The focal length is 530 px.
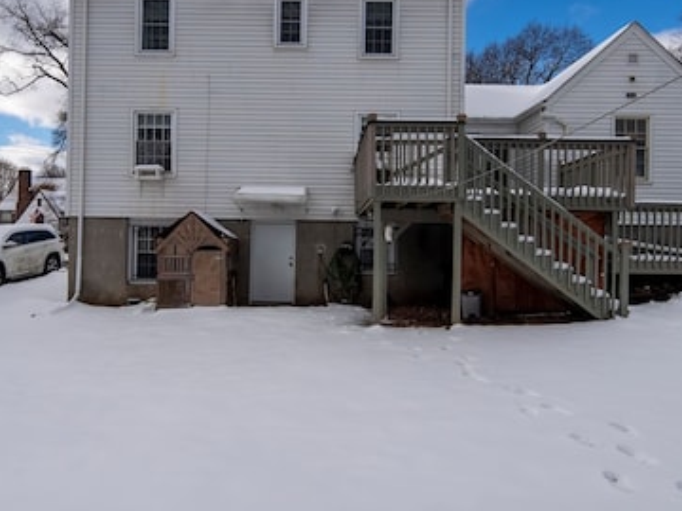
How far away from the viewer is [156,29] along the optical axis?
11.1 m

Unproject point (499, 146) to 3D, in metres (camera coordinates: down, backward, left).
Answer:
(-1.96, -9.55, -2.79)

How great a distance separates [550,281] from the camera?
8632 millimetres

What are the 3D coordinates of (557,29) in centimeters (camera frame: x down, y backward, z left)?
(-1291, -3008, -1225)

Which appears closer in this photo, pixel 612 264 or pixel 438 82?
pixel 612 264

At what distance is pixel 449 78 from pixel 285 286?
227 inches

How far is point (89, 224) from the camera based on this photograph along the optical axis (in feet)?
36.8

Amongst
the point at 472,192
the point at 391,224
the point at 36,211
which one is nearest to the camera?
the point at 472,192

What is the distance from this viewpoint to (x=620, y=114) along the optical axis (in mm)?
12610

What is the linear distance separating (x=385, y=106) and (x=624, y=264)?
5.47m

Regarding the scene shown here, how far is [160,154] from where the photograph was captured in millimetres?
11289

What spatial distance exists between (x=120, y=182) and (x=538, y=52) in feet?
88.2

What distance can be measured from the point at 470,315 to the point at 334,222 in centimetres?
344

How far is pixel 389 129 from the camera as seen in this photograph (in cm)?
880

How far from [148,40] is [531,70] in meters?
25.3

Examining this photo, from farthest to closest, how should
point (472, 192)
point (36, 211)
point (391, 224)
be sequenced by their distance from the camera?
point (36, 211)
point (391, 224)
point (472, 192)

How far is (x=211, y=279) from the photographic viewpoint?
400 inches

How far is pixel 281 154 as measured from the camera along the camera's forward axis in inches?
443

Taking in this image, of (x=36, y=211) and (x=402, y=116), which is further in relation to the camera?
(x=36, y=211)

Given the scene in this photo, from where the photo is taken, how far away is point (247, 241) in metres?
11.4

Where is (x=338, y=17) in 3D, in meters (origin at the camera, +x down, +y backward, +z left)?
(-5.23, -11.25, 0.08)

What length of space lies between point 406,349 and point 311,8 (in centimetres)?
781

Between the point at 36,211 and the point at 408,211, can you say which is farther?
the point at 36,211
